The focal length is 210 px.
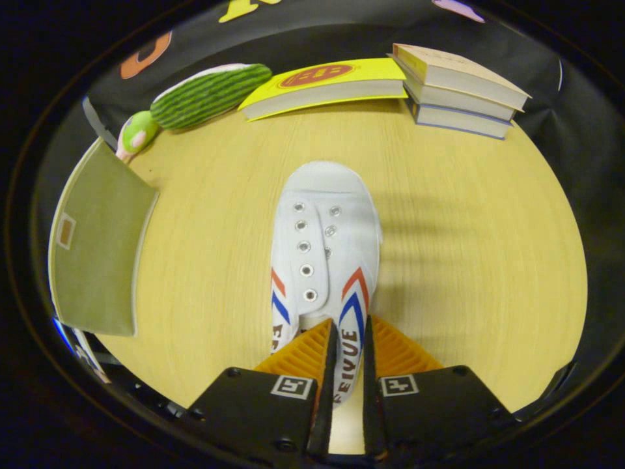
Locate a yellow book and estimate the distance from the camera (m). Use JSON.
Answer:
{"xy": [321, 85], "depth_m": 0.238}

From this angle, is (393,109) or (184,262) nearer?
(184,262)

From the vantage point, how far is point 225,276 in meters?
0.193

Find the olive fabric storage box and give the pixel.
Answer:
(97, 251)

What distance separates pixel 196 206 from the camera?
0.244 metres

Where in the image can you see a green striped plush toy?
(208, 96)

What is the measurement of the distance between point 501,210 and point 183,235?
0.394 m

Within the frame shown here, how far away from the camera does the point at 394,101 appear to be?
28.7 centimetres

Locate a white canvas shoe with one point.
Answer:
(324,247)

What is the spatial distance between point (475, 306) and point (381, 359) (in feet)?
0.425

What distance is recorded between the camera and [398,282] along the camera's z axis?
0.166m

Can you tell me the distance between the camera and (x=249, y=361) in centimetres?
15.2

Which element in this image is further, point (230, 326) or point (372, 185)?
point (372, 185)

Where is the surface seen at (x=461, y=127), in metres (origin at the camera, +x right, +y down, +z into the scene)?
(0.228, -0.202, 0.228)

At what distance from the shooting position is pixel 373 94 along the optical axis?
0.800 feet

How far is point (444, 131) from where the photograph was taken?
0.238m

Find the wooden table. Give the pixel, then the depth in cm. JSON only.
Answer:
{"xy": [458, 261], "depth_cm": 16.3}

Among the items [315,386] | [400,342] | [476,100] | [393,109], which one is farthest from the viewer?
[393,109]

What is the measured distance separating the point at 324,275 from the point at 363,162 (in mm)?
165

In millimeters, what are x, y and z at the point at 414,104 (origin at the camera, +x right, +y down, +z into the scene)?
(143, -232, 231)

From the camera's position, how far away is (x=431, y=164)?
0.217m
